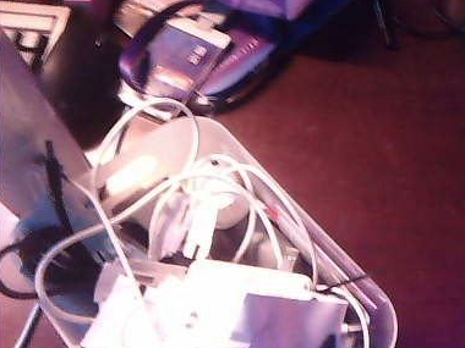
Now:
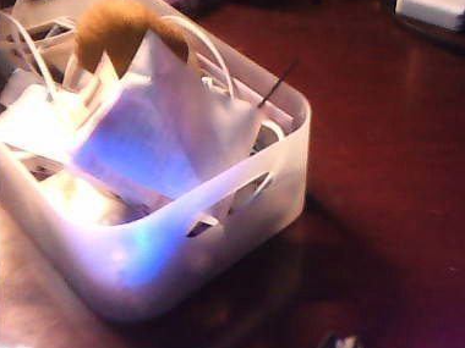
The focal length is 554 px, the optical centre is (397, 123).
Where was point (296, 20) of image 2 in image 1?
[371, 78]
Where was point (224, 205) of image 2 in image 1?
out of view
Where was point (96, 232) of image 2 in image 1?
out of view
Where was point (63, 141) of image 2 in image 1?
out of view
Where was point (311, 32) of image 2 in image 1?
[387, 96]
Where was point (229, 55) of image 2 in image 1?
[313, 227]
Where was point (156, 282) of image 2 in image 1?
out of view
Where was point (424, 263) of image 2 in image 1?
out of view
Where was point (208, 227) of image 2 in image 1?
out of view
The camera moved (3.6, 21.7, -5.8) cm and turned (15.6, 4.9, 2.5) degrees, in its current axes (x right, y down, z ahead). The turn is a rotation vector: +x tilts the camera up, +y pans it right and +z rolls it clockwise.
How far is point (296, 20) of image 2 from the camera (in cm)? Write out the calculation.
Same point in image 1: (371, 78)
Lens distortion: small
With the camera's turn undone = (371, 78) rotated by (-15.6, -4.9, -2.5) degrees = (324, 233)
Shift in y = 233 - 20 = 213 px
Pixels from centre = 233 - 123 = 110 px
Depth = (focal length × move down - pixels from centre × move ahead) / shift = (554 × 21.7 - 110 × (-5.8)) / 213 = (12021.8 - (-638)) / 213 = 12659.8 / 213 = 59.4 cm
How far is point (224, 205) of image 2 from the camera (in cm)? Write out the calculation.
Same point in image 1: out of view, so can't triangulate
Depth by eye ≈ 31.5 cm
